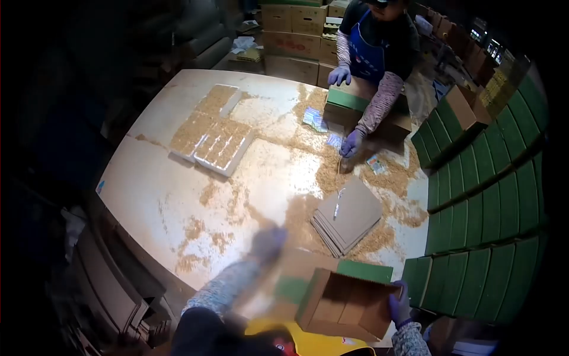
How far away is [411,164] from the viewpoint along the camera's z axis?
0.76 meters

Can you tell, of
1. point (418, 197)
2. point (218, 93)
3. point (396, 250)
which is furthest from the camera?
point (218, 93)

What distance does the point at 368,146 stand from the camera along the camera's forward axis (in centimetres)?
79.6

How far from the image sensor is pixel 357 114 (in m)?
0.85

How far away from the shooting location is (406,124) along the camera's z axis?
0.68 m

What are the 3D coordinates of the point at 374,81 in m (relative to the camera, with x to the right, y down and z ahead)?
(0.525, -0.498, 0.809)

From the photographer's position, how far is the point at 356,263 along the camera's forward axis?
592 millimetres

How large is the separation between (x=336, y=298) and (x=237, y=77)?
1.32m

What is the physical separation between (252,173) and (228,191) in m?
0.13

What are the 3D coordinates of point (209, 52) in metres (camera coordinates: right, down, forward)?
(-0.898, -1.555, 1.850)

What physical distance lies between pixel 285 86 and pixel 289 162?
53.6cm

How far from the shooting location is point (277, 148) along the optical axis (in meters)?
0.82

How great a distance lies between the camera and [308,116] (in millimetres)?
876

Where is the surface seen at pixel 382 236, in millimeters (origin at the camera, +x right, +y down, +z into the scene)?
(425, 259, 629)

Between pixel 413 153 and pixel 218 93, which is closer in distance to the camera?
pixel 413 153

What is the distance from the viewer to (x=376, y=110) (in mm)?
617

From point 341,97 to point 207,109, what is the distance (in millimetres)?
680

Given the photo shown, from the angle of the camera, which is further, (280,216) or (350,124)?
(350,124)

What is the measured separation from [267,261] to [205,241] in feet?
1.05

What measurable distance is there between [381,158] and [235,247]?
0.77 meters

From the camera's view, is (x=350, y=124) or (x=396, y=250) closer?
(x=396, y=250)

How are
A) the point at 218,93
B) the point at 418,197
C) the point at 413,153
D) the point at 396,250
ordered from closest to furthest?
1. the point at 396,250
2. the point at 418,197
3. the point at 413,153
4. the point at 218,93

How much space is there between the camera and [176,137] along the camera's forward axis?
0.80 metres
